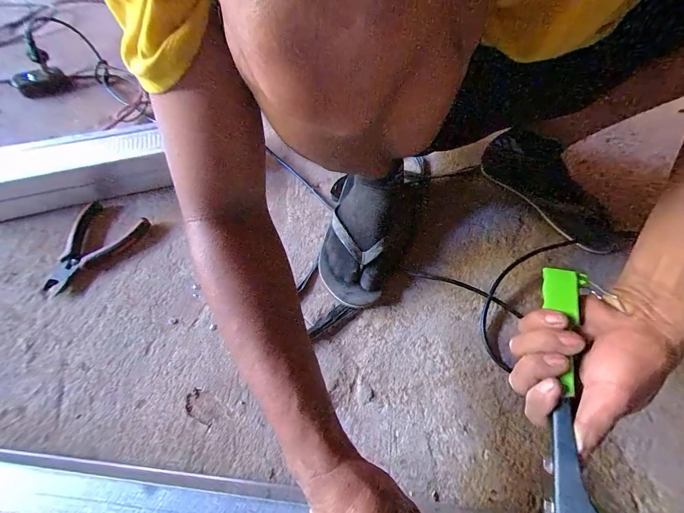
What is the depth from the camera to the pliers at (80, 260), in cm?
46.7
